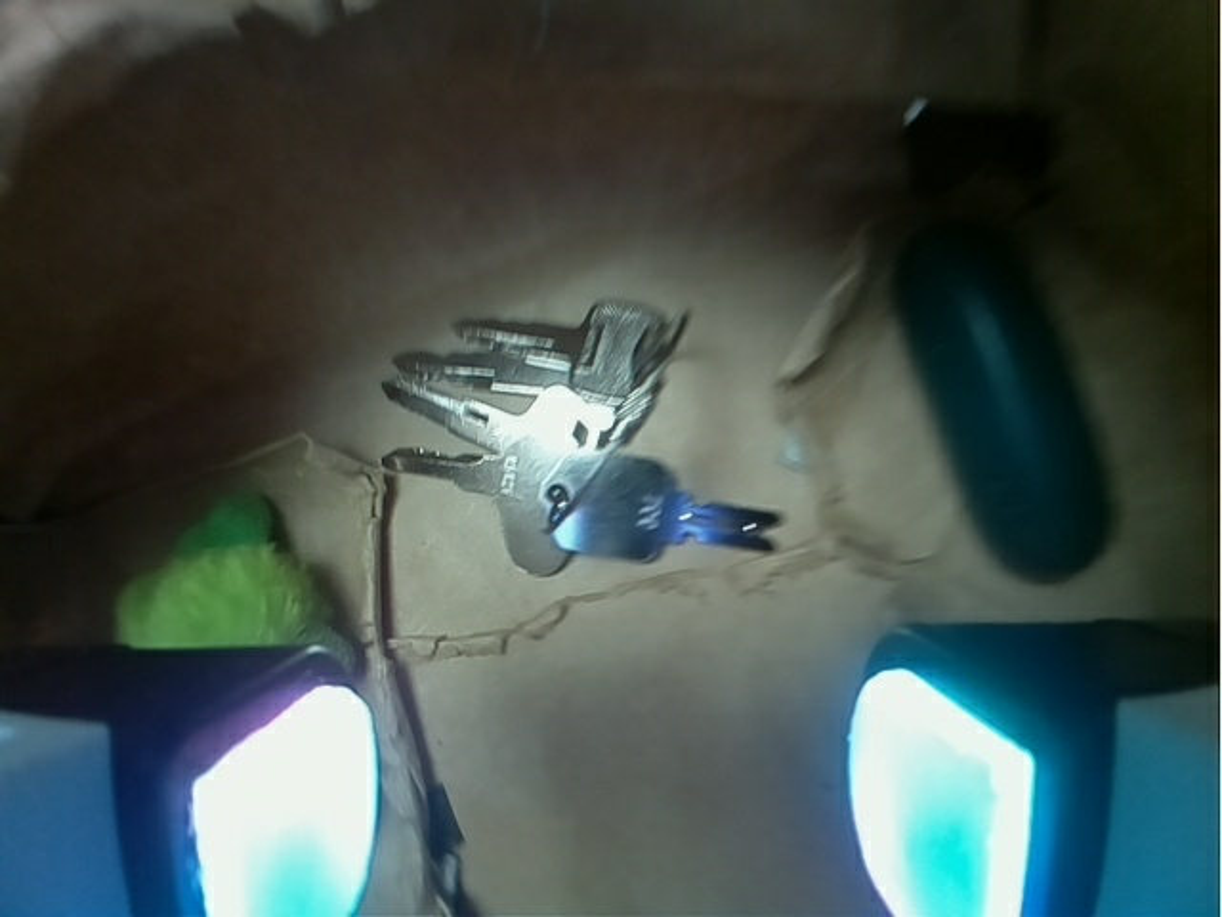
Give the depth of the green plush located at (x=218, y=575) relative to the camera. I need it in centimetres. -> Around 12.3cm.
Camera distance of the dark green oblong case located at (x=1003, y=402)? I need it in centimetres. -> About 11.5cm.
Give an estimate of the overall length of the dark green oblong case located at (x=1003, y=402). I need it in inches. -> My estimate is 2.9in.
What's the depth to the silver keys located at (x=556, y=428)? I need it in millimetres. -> I'd say 148mm.
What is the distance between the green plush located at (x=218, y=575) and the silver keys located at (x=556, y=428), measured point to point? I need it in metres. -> That's roughly 0.078m.
